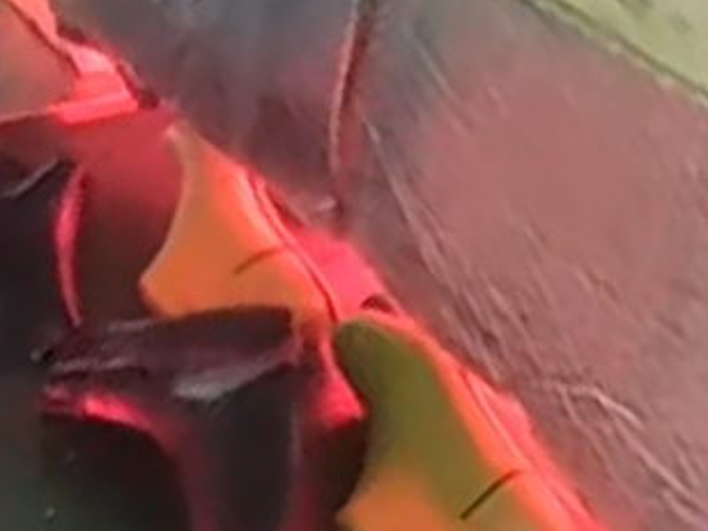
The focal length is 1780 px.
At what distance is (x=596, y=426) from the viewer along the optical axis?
94.4 cm

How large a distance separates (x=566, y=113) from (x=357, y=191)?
206 mm

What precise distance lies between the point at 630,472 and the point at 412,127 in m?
0.251

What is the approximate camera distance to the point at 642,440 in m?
0.915

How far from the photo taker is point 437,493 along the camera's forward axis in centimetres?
107.8

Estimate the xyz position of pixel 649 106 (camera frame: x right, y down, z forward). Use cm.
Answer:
(14.2, -7.7, 88.3)

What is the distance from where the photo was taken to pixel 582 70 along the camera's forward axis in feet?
3.033

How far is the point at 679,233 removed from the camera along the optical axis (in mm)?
873

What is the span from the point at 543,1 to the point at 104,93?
0.677 metres

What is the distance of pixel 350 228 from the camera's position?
1.128 meters

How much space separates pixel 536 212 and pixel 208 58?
0.341 m

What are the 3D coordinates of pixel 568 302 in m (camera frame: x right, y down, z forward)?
(0.113, 0.020, 0.953)

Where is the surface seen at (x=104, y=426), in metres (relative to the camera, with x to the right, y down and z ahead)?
(-0.160, 0.104, 1.133)

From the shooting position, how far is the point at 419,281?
107.0 cm

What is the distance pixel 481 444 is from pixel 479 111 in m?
0.198

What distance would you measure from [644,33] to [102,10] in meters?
0.663

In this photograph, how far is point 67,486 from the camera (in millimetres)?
1114

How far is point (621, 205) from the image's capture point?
905 mm
